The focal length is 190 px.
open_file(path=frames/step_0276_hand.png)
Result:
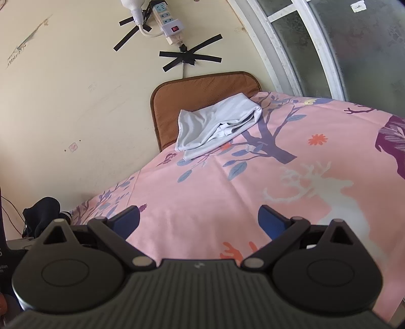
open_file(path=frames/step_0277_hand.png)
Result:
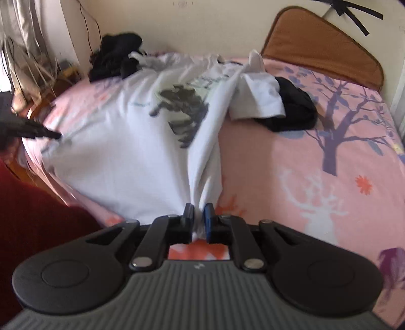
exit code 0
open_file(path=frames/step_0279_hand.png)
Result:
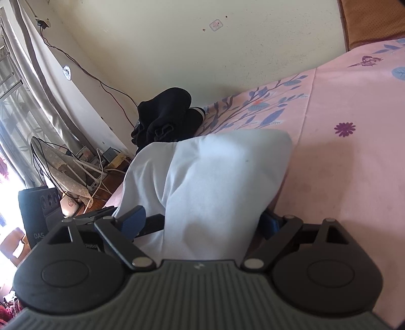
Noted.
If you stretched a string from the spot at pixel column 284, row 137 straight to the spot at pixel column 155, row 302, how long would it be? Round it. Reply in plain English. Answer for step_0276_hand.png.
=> About 32cm.
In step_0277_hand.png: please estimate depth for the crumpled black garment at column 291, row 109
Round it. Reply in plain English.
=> Looks like 29cm.
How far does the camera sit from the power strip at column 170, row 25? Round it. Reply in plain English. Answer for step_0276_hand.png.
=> It's about 43cm away.
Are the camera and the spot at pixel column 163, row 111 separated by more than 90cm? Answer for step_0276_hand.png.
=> no
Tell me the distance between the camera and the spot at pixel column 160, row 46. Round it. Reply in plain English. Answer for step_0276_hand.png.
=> I'd estimate 51cm.
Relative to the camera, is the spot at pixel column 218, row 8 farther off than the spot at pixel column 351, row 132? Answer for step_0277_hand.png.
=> yes
